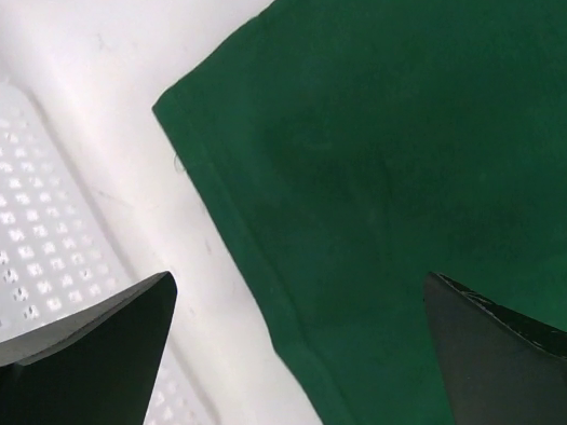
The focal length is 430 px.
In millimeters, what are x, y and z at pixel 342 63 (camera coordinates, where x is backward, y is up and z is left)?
(-169, 61, -24)

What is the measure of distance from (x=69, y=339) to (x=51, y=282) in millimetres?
156

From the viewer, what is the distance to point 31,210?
234mm

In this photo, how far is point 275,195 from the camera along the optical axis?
0.202 m

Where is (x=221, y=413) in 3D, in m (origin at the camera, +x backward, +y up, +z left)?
(-0.264, -0.132, 0.041)

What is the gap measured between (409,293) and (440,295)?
5.0 cm

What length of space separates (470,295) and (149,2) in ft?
0.684

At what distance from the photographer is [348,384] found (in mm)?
203

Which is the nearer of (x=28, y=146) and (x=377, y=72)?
(x=377, y=72)

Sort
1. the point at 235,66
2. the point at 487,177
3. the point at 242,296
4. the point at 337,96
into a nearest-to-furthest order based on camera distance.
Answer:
the point at 487,177
the point at 337,96
the point at 235,66
the point at 242,296

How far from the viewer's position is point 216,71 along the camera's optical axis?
204mm

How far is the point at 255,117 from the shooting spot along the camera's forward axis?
0.647ft

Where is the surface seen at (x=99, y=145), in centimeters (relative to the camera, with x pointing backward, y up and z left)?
(-26.6, 4.2, 11.6)

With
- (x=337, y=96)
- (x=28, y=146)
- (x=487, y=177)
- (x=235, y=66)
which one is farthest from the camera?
(x=28, y=146)

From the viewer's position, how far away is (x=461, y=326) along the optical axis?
0.108 meters

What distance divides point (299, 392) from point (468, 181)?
5.74 inches

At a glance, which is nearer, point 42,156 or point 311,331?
point 311,331

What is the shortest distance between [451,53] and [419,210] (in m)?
0.060

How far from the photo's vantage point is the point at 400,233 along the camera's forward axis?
0.566 feet

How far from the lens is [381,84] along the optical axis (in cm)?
16.3

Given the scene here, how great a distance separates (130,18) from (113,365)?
196 mm

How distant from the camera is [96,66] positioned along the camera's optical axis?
0.251 metres
